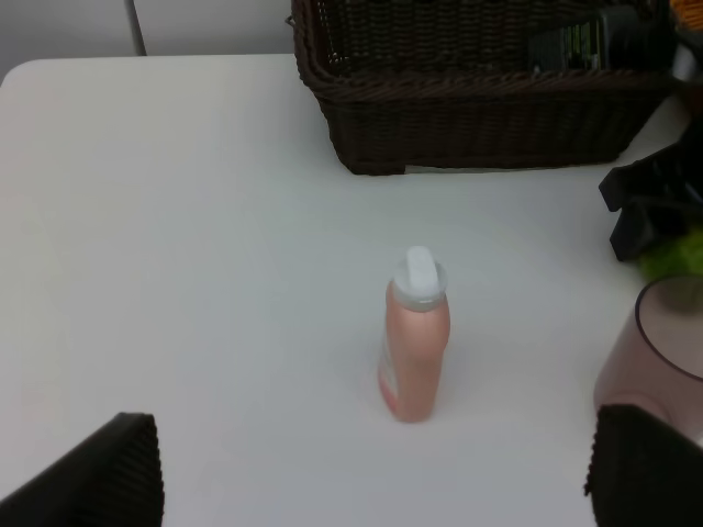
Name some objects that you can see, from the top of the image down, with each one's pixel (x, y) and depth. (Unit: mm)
1. black plastic object: [584, 42]; 499 mm
2. dark brown wicker basket: [397, 85]; 448 mm
3. black plastic object: [659, 197]; 429 mm
4. pink bottle: [417, 322]; 338 mm
5. pink cup: [655, 365]; 330 mm

